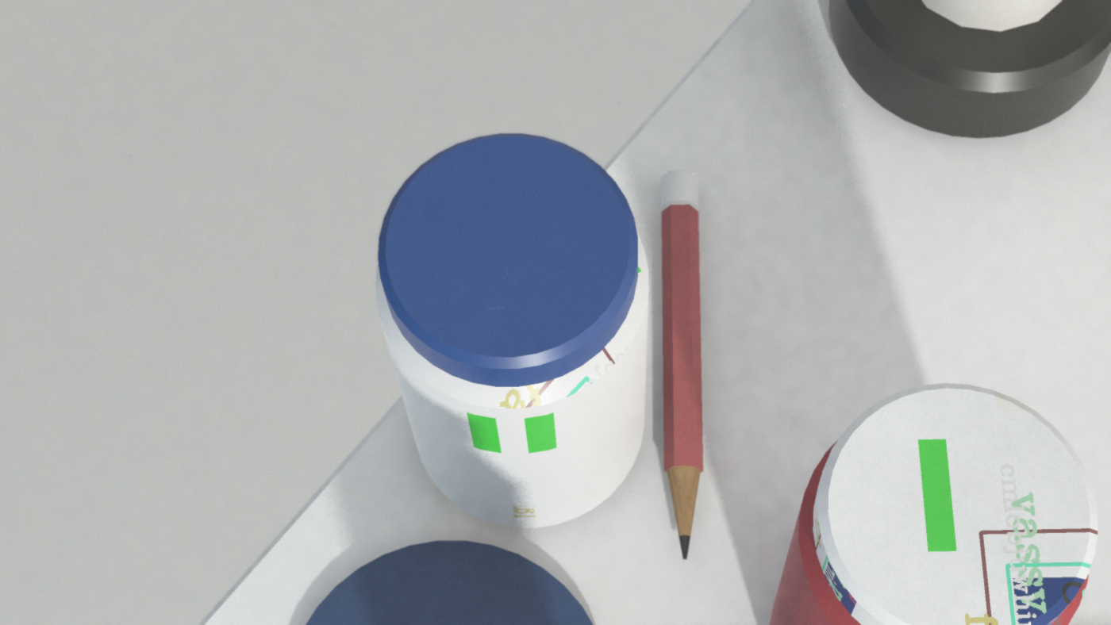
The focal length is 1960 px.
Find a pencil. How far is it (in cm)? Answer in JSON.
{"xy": [682, 346], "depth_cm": 54.7}
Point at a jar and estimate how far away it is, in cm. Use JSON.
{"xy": [942, 518], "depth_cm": 41.0}
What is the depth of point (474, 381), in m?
0.44
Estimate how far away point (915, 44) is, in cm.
55.5
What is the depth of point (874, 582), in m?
0.41
